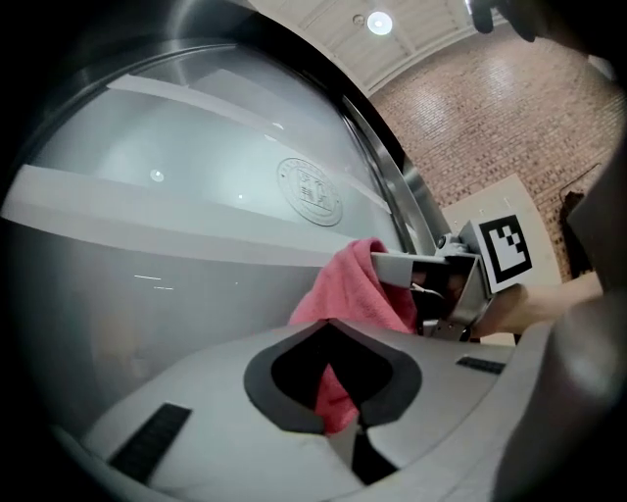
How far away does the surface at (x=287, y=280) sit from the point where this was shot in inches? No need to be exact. 4 in
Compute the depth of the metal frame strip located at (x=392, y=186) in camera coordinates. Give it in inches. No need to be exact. 18 in
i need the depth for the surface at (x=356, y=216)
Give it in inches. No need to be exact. 10 in
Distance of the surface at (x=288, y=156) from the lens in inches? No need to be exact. 7 in
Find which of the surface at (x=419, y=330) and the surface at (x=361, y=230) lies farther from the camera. The surface at (x=361, y=230)
